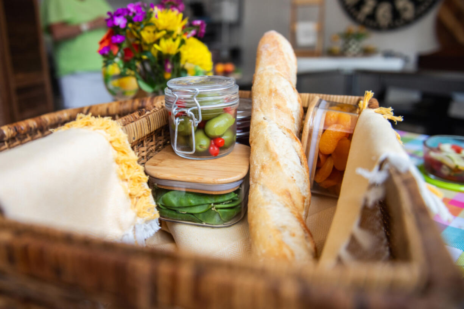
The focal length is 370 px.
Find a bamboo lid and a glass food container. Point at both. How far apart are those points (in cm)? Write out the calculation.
Bamboo lid: pixel (199, 167), depth ≈ 54.9 cm
Glass food container: pixel (200, 187), depth ≈ 52.6 cm
Gap across the image ≈ 2.7 cm
Depth gap = 54.9 - 52.6 = 2.3 cm
Straight-line distance = sqrt(gap across the image^2 + depth gap^2) = sqrt(2.7^2 + 2.3^2) = 3.5 cm
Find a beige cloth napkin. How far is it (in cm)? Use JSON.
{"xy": [357, 184], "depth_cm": 41.9}
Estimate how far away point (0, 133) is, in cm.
52.6
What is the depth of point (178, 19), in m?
0.69
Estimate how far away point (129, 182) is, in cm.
48.1
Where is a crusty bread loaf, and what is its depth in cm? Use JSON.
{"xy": [277, 159], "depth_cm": 52.6}
